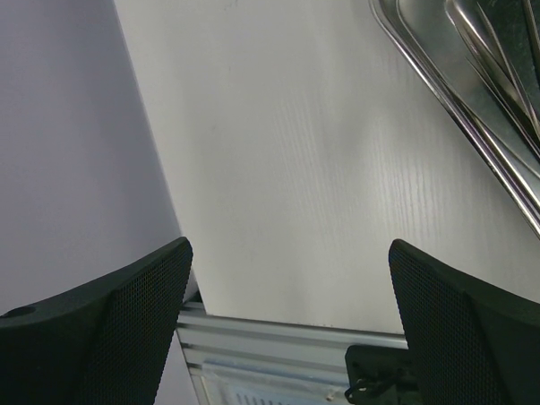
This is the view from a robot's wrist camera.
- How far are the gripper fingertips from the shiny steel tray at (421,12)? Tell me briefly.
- 6.9 inches in a straight line.
